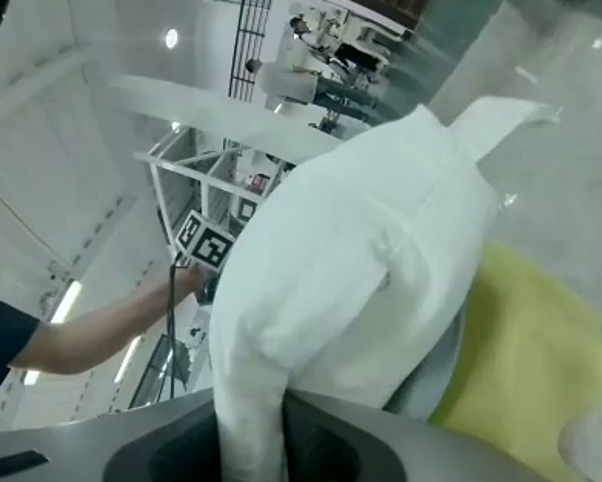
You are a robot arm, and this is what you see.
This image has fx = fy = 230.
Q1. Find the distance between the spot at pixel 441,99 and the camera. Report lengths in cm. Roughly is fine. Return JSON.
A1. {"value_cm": 131}

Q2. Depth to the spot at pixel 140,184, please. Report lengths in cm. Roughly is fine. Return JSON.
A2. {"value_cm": 260}

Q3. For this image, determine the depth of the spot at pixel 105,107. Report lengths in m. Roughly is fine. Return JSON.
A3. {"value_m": 1.62}

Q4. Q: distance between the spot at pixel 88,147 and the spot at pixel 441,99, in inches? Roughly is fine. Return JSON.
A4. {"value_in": 118}

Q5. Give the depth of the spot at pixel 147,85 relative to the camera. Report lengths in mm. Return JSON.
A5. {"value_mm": 1534}

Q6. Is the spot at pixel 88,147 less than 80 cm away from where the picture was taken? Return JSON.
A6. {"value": false}

